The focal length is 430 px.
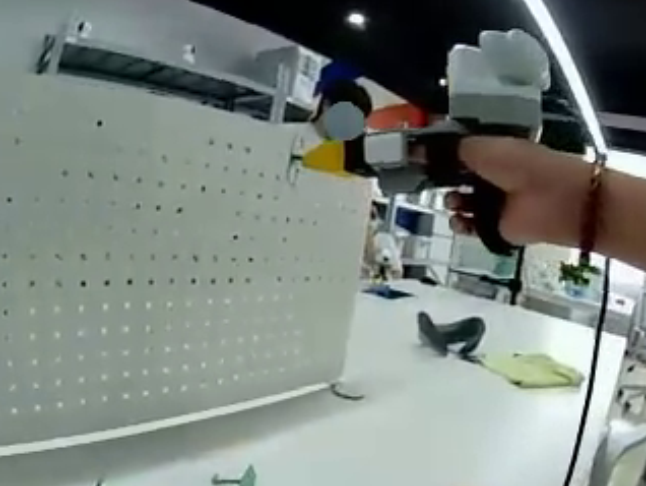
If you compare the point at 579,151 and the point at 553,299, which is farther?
the point at 579,151

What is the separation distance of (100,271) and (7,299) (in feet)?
0.327

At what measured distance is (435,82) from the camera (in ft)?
15.697

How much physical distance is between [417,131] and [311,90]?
3.121m

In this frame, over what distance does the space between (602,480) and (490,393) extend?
371 millimetres

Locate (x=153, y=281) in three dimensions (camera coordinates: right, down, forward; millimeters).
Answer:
(-178, 38, 427)

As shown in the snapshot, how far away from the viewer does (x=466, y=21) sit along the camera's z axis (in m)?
3.344

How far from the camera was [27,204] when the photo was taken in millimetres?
319

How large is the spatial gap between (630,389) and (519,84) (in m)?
3.762

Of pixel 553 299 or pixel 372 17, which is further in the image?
pixel 372 17

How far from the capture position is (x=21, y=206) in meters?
0.315

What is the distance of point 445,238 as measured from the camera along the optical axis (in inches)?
195.96

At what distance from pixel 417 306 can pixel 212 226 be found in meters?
1.193

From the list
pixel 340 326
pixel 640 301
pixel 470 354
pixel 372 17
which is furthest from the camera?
pixel 372 17

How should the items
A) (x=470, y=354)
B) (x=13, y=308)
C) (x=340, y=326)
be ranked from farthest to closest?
(x=470, y=354) → (x=340, y=326) → (x=13, y=308)

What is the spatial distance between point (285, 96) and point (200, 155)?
255.9 centimetres

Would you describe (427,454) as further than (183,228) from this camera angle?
Yes

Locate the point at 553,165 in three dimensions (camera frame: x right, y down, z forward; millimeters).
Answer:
(137, -49, 227)

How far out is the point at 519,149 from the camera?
0.801 ft

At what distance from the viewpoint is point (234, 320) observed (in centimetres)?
51.3

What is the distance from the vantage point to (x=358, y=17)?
11.678 ft

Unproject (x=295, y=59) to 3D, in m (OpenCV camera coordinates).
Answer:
(-0.186, -1.375, 3.011)

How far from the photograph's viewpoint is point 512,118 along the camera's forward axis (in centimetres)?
25.8
